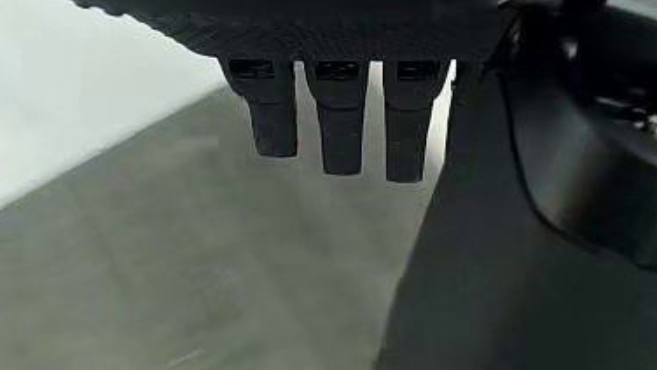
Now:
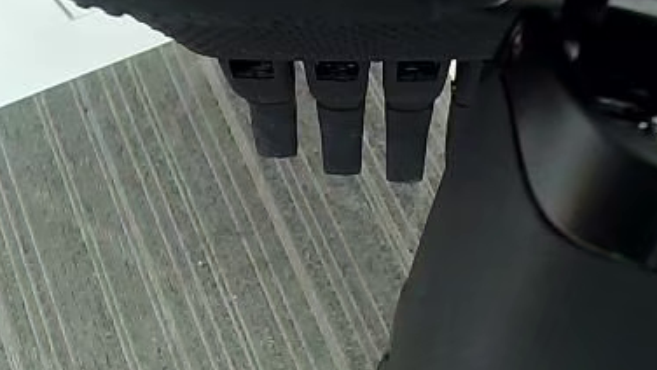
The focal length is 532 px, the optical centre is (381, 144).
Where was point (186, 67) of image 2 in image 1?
[193, 132]
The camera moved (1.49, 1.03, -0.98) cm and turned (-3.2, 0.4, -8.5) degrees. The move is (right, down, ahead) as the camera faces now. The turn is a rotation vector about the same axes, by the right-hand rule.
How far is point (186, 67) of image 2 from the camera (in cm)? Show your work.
Match in image 1: (193, 132)
Lens distortion: small
With the camera's turn undone = (193, 132) rotated by (3.2, -0.4, 8.5) degrees = (194, 74)
Disparity in x = 194 - 186 = 8 px, too small to triangulate
Estimated depth ≈ 68.7 cm
